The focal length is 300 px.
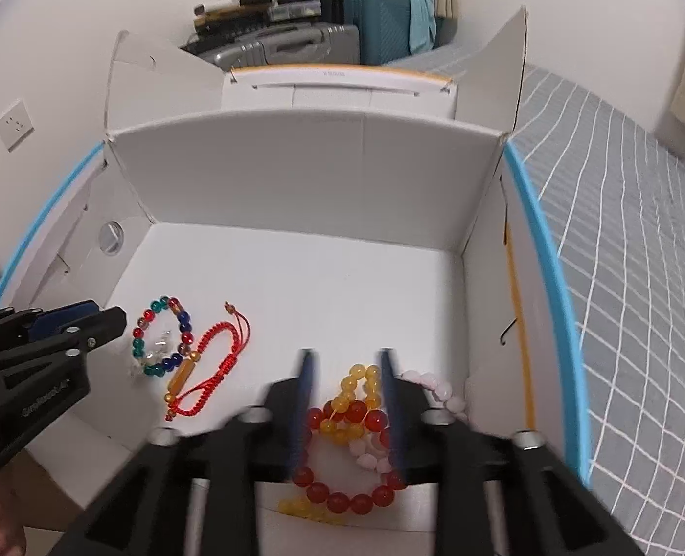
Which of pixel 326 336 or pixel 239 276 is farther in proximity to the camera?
pixel 239 276

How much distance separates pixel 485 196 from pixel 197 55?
0.648 meters

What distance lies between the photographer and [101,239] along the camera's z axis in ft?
0.706

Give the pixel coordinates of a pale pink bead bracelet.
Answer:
(443,391)

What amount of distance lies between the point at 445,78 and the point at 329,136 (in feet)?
0.937

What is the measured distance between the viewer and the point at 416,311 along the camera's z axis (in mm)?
220

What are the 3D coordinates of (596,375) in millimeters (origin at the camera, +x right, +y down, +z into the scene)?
(216, 82, 178)

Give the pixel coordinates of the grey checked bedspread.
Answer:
(636, 259)

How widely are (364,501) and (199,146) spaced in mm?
274

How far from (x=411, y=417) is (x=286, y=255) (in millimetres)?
198

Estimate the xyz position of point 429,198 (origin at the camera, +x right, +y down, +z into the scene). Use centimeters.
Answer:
(6.4, -5.9, 21.2)

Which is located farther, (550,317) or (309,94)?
(309,94)

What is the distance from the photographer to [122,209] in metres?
0.237

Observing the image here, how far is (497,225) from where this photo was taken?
168 millimetres

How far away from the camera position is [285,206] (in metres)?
0.245

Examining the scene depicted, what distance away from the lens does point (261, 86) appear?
0.367 meters

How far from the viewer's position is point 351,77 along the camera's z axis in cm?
34.9

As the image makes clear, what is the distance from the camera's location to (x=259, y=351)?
0.670 feet

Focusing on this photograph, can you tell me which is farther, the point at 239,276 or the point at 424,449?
the point at 239,276
